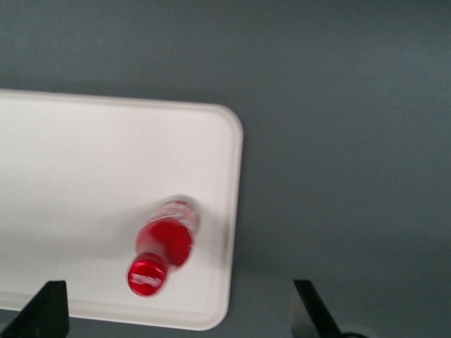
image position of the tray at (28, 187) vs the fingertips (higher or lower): Higher.
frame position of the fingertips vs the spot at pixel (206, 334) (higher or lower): Higher.
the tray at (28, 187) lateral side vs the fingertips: Left.
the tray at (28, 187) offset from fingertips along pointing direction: 27.9 centimetres.
